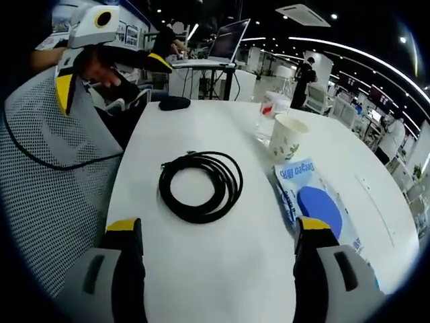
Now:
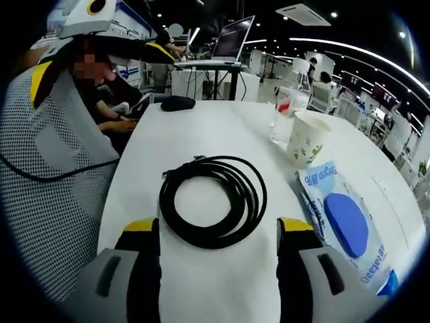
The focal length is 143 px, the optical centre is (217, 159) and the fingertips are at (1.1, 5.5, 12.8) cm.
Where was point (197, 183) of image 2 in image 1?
[189, 173]
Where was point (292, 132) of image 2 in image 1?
[273, 132]
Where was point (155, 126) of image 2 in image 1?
[154, 124]
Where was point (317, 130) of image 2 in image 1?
[293, 131]
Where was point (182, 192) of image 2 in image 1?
[176, 180]
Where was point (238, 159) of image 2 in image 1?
[223, 155]
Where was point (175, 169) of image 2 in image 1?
[171, 162]
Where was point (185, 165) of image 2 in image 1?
[180, 158]
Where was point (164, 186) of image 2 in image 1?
[162, 175]
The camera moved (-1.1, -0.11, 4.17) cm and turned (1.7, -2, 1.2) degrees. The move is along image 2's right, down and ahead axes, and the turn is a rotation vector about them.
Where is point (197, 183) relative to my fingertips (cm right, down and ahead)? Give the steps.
Same point in image 1: (189, 173)
Lens distortion: small
Corrected for the turn = (189, 173) rotated by (-1.7, 2, -1.2) degrees = (194, 178)
Parallax in y = 178 - 183 = -5 px, too small to triangulate
Estimated depth ≈ 17.5 cm
Right of the camera = (x - centre x) * depth / focal length = (197 - 217) * 17.5 / 143 = -2.4 cm
Down from the camera = (y - centre y) * depth / focal length = (183 - 159) * 17.5 / 143 = 2.9 cm
Offset = (right, down, depth) - fingertips = (-2.4, 2.9, 17.5) - (1.1, 5.5, 12.8) = (-3.5, -2.6, 4.7) cm
Between the fingers? no
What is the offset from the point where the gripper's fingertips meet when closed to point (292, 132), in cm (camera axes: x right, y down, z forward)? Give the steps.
Same point in image 1: (273, 132)
Lens distortion: too large to triangulate
Estimated depth ≈ 20.9 cm
Right of the camera ≈ 12.3 cm
Down from the camera ≈ -4.5 cm
Offset = (right, down, depth) - fingertips = (12.3, -4.5, 20.9) - (1.1, 5.5, 12.8) = (11.2, -10.0, 8.1) cm
Between the fingers? no
